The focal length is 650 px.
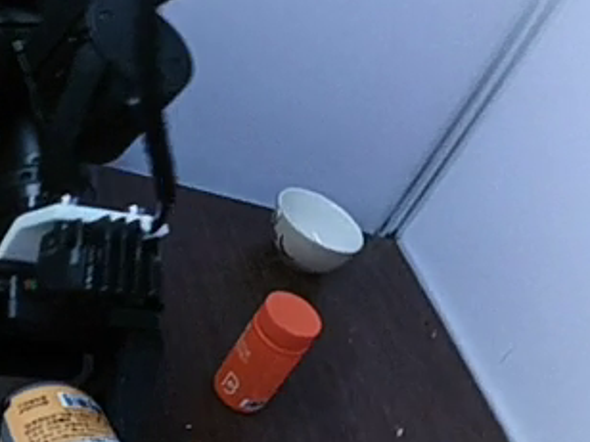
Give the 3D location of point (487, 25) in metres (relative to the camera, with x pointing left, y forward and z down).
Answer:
(-0.274, 0.873, -0.279)

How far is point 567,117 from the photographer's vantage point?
809 mm

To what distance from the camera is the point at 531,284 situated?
0.80 metres

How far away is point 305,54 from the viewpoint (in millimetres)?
823

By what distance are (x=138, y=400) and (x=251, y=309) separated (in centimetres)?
43.3

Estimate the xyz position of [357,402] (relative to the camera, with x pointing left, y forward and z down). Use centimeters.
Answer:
(-6.4, 64.6, 18.6)

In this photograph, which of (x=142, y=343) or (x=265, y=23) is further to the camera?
(x=265, y=23)

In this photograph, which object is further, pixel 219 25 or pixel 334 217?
pixel 334 217

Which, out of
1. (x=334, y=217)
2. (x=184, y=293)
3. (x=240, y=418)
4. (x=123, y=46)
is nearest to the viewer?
(x=123, y=46)

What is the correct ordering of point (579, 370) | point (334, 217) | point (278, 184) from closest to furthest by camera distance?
point (579, 370), point (334, 217), point (278, 184)

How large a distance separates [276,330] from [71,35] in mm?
312

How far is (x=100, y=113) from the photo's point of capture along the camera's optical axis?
0.27 metres

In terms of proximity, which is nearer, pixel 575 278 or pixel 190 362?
pixel 190 362

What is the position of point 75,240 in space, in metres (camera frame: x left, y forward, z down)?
(0.068, 0.195, 0.006)

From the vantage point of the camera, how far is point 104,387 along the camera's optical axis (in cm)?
25.6

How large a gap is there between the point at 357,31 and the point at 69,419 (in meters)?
0.70

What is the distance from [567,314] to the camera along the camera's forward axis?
741mm

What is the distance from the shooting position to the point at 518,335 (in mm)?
796

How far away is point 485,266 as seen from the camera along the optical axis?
87.4 cm

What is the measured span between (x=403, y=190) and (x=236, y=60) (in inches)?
14.45

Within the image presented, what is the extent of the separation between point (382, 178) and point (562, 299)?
0.35 meters

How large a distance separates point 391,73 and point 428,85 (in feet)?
0.22

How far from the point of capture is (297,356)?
53.0 cm
